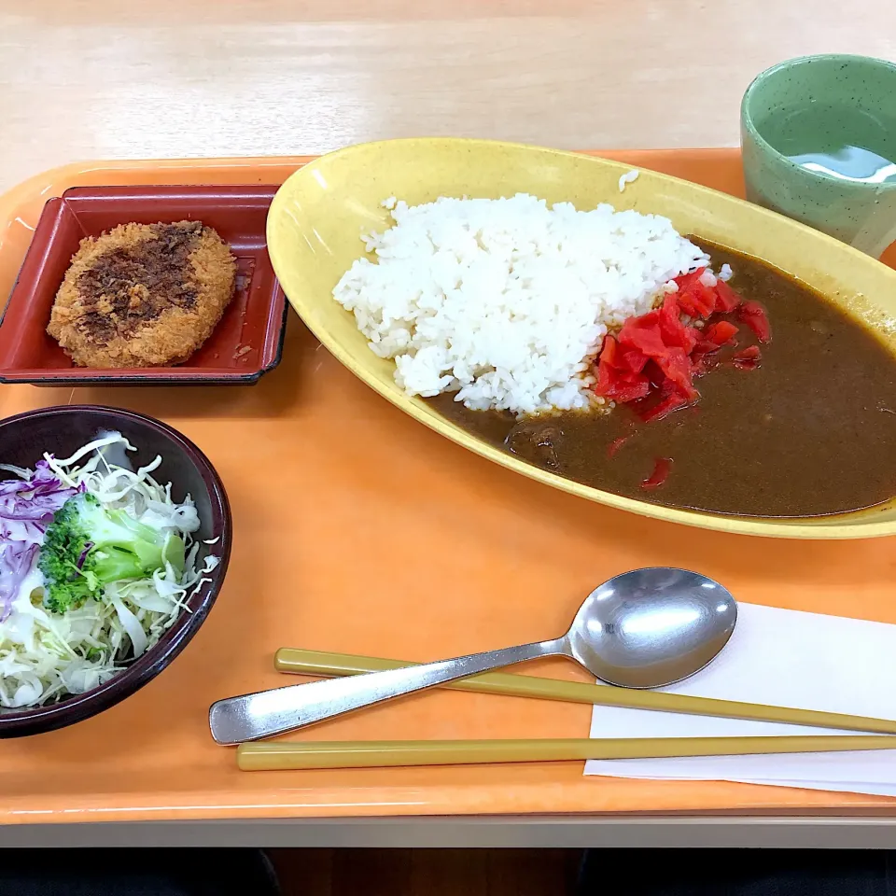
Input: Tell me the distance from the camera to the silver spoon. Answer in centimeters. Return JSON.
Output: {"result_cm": 36.9}
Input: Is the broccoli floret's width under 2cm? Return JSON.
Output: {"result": false}
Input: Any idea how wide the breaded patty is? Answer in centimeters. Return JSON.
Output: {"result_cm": 6.0}
